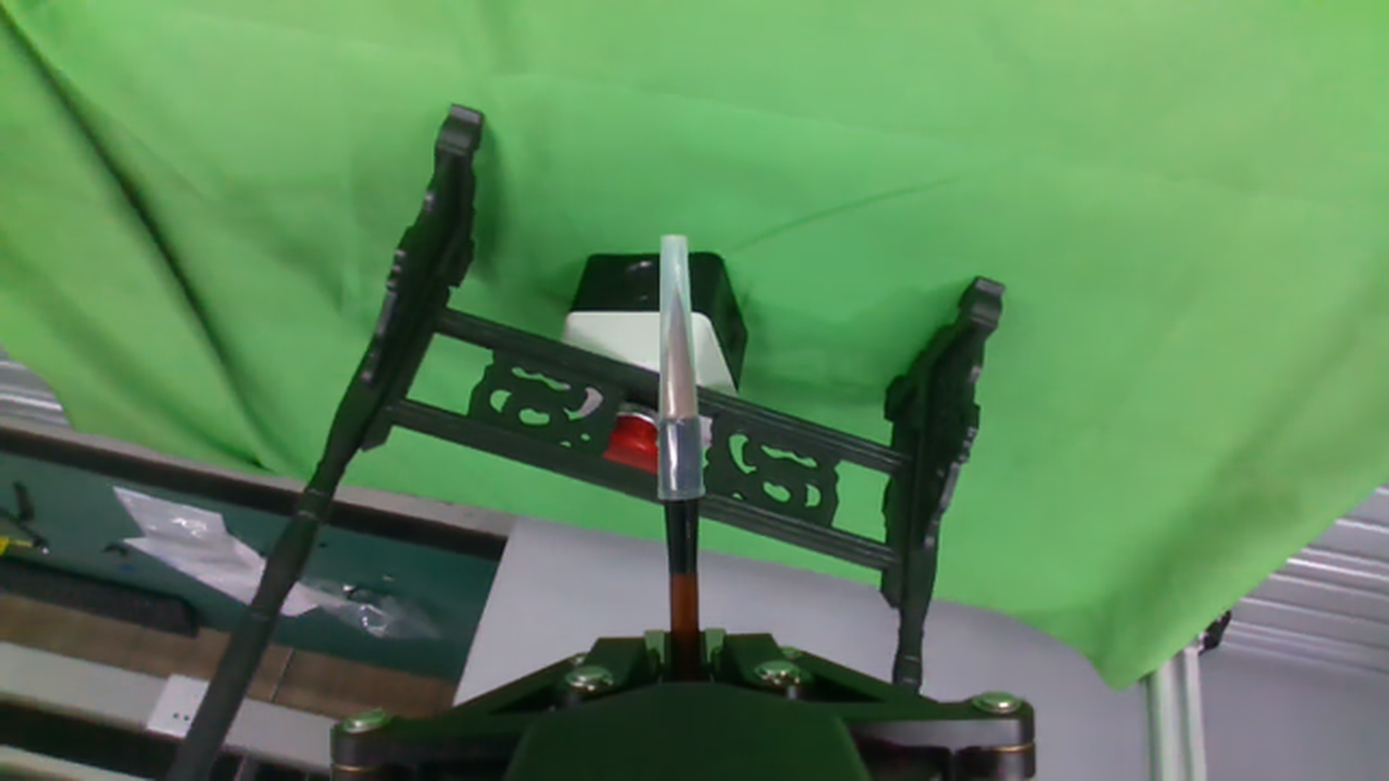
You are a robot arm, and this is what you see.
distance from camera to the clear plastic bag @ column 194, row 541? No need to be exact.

That's 131 centimetres.

